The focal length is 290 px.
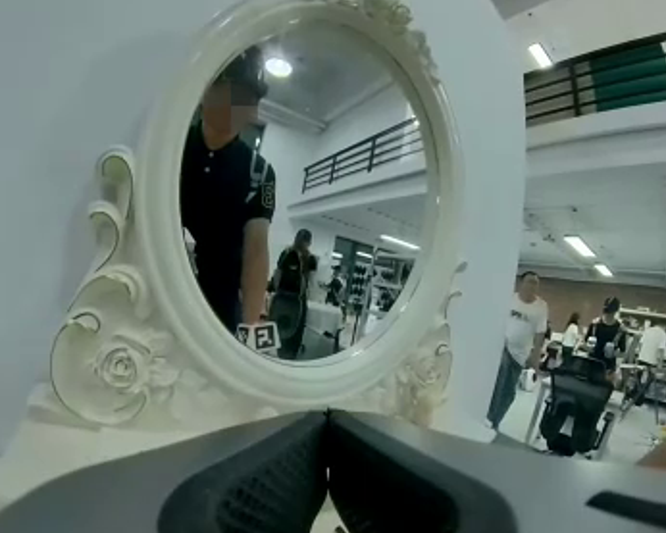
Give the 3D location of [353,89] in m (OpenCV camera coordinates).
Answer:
(0.037, -0.315, 0.472)

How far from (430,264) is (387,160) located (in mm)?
221

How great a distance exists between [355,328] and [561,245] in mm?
5428

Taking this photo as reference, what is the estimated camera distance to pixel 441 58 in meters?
0.567

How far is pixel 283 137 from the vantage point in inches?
16.37

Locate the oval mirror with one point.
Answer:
(126, 337)

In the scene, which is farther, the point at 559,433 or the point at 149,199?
the point at 559,433

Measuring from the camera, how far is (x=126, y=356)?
0.890ft

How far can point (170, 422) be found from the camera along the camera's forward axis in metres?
0.313

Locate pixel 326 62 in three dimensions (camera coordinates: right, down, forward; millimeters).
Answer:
(-10, -344, 433)

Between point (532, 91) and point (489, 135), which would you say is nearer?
point (489, 135)

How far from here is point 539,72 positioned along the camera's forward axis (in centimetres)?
273.3

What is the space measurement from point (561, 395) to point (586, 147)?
2.355 m

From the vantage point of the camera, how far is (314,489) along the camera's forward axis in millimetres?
93

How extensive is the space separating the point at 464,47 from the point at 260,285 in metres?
0.789

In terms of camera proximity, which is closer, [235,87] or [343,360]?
[235,87]

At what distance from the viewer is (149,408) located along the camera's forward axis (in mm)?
299

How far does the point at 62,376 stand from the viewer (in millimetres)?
241
